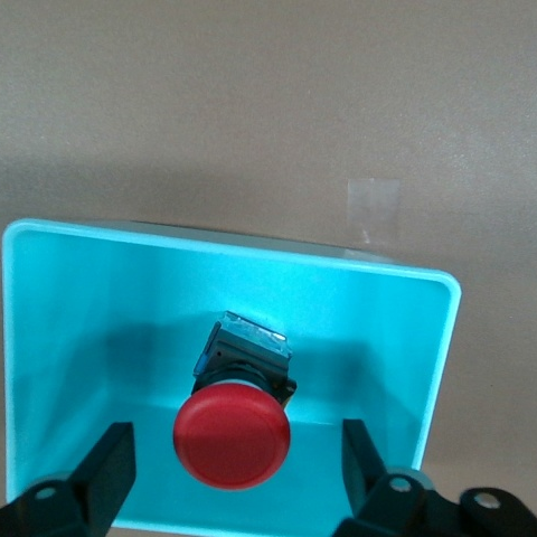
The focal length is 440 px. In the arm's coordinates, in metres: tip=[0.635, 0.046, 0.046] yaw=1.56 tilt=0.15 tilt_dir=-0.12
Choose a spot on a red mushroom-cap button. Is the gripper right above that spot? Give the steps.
Red mushroom-cap button: at (232, 440)
Going straight down, the gripper lands at: (239, 437)
Error right in the image: about -0.001 m
Error up in the image: about 0.005 m
Image right, in the arm's axes = (cos(yaw), sin(yaw)) = (cos(1.56), sin(1.56)) = (0.011, 1.000)
Image up, in the arm's axes = (-sin(yaw), cos(yaw)) = (-1.000, 0.011)
Move = error right * image right + error up * image up = -0.001 * (0.011, 1.000) + 0.005 * (-1.000, 0.011) = (-0.005, -0.001) m
Target = tip + move = (0.635, 0.046) + (-0.005, -0.001) = (0.630, 0.045) m
Distance to move = sqrt((-0.005)^2 + (-0.001)^2) = 0.005 m
Lined up (within 0.02 m)? 0.005 < 0.02, so yes
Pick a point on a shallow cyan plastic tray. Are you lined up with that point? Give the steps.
Shallow cyan plastic tray: at (50, 335)
Going straight down, the gripper lands at: (239, 437)
Error right in the image: about -0.071 m
Error up in the image: about 0.038 m
Image right, in the arm's axes = (cos(yaw), sin(yaw)) = (cos(1.56), sin(1.56)) = (0.011, 1.000)
Image up, in the arm's axes = (-sin(yaw), cos(yaw)) = (-1.000, 0.011)
Move = error right * image right + error up * image up = -0.071 * (0.011, 1.000) + 0.038 * (-1.000, 0.011) = (-0.039, -0.071) m
Target = tip + move = (0.635, 0.046) + (-0.039, -0.071) = (0.596, -0.025) m
Distance to move = sqrt((-0.039)^2 + (-0.071)^2) = 0.081 m
Lined up (within 0.02 m)? 0.081 >= 0.02, so no
